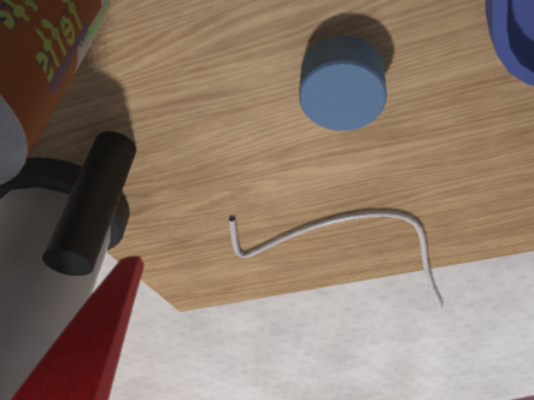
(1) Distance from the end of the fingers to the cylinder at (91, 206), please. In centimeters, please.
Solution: The cylinder at (91, 206) lies roughly 19.4 centimeters from the fingertips.
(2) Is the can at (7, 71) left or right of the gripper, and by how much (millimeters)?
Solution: In the left-right direction, the can at (7, 71) is displaced from the claw by 108 millimeters to the left.
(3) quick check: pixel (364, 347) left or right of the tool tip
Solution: From the hand's current position, pixel (364, 347) is to the right.
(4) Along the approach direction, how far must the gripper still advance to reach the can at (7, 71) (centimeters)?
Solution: The gripper's remaining advance to be level with the can at (7, 71) is 6.2 centimeters.
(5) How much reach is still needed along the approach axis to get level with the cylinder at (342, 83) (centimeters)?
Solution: The forward offset of the cylinder at (342, 83) from the gripper's fingertips along the gripper's pointing direction is 13.3 centimeters.
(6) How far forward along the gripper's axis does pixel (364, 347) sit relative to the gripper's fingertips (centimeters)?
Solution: The axial distance from the jaws to pixel (364, 347) is 16.1 centimeters.
